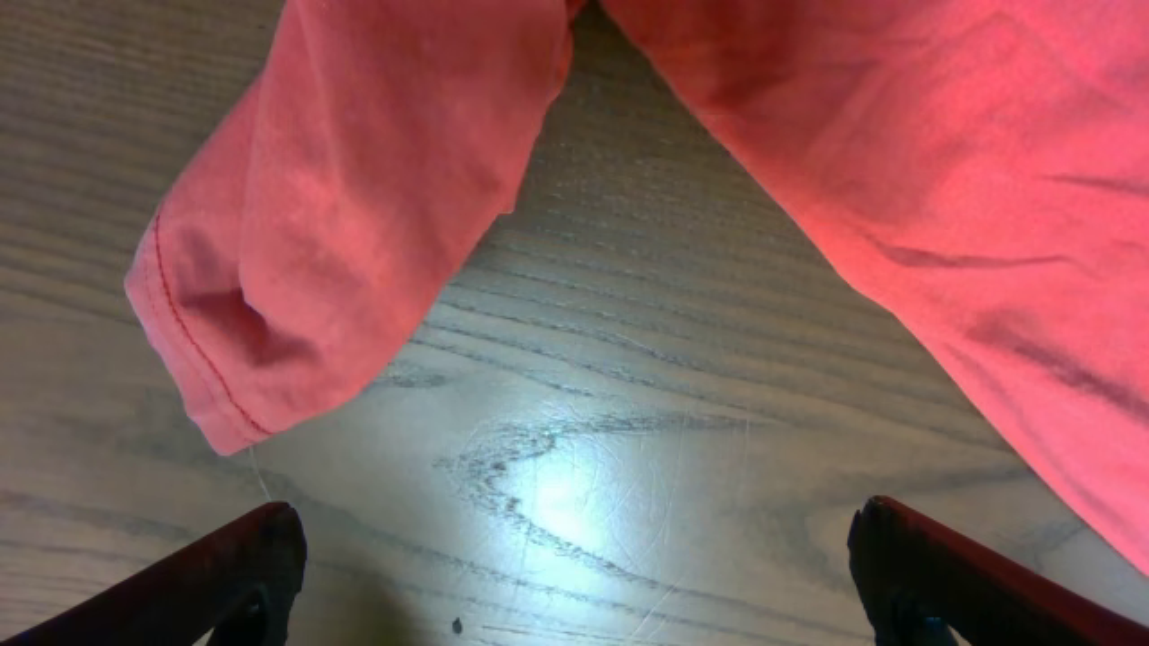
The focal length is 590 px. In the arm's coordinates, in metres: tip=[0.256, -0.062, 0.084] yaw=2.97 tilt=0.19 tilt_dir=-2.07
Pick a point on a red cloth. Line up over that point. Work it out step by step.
Red cloth: at (930, 122)
Going straight down, the gripper lands at: (557, 346)
Error right in the image ≈ 0.111 m
Error up in the image ≈ 0.070 m
Image right, in the arm's axes = (cos(yaw), sin(yaw)) = (cos(2.97), sin(2.97)) = (-0.985, 0.171)
Image up, in the arm's axes = (-sin(yaw), cos(yaw)) = (-0.171, -0.985)
Move = error right · image right + error up · image up = 0.111 · (-0.985, 0.171) + 0.070 · (-0.171, -0.985) = (-0.121, -0.050) m
New position = tip + move = (0.256, -0.062) + (-0.121, -0.050) = (0.135, -0.112) m
Length of the move = √((-0.121)² + (-0.050)²) = 0.131 m
Already lined up (within 0.02 m)? 0.131 ≥ 0.02, so no
